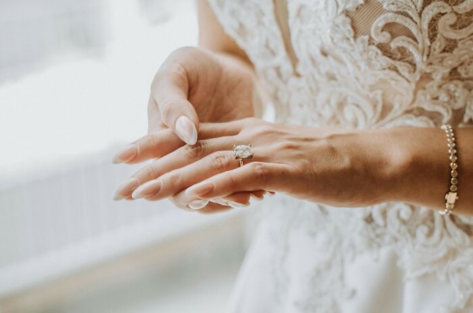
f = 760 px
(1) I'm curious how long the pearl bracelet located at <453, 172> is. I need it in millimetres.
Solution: 58 millimetres
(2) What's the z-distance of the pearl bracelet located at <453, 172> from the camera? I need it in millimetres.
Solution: 498 millimetres
